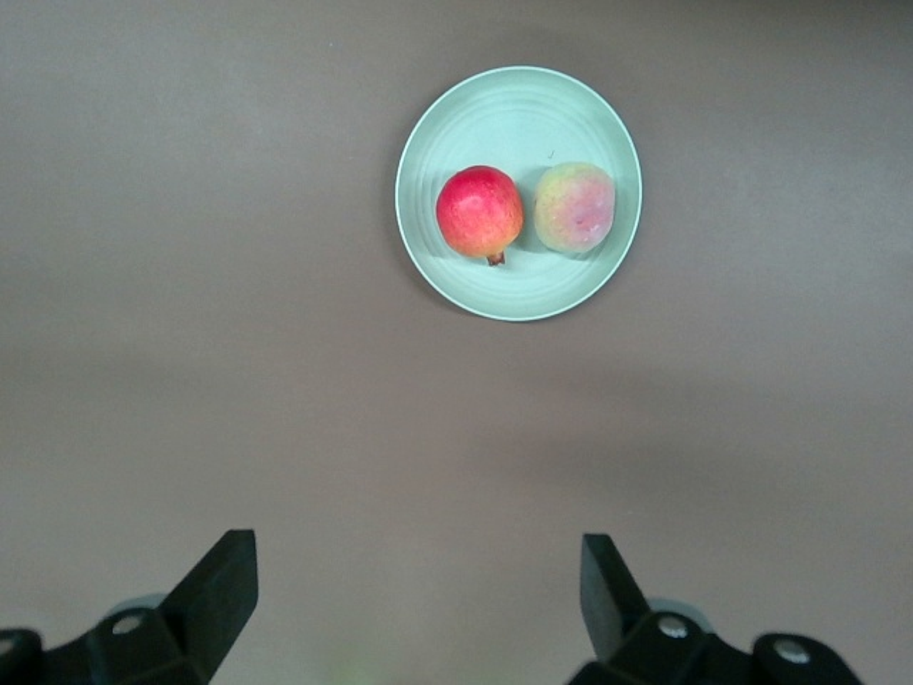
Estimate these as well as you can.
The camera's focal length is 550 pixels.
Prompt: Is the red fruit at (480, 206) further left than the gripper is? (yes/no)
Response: no

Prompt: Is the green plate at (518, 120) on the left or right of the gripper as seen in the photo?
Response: right

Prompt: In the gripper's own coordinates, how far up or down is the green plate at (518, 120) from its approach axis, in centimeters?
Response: up 22.5 cm

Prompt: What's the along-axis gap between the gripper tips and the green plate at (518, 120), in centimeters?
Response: 37.2 cm

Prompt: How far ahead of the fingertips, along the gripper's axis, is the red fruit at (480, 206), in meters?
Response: 0.308 m

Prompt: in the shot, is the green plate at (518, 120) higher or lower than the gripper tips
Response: higher

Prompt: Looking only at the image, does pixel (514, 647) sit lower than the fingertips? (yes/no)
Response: yes

